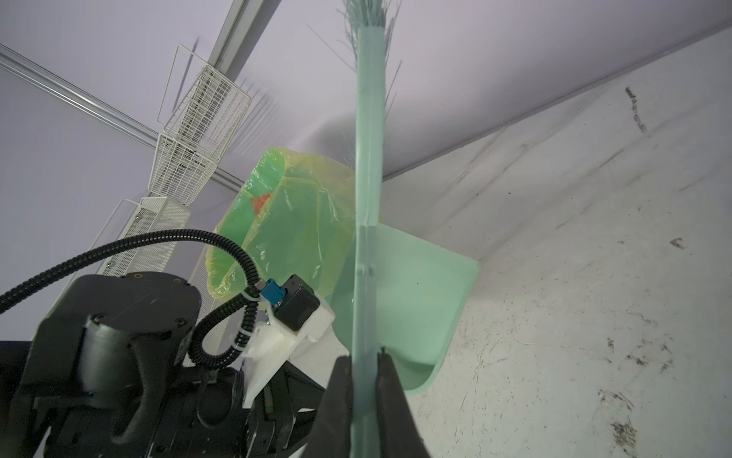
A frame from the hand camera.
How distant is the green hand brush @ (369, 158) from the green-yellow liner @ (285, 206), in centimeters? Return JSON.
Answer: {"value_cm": 25.1}
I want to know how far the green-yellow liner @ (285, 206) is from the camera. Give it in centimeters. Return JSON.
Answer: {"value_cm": 32.3}
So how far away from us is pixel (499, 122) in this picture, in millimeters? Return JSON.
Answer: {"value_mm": 458}
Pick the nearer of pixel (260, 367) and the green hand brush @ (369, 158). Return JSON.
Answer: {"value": "green hand brush @ (369, 158)"}
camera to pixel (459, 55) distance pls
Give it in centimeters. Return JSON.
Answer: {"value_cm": 38.1}
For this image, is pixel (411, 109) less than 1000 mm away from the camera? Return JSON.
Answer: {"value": true}
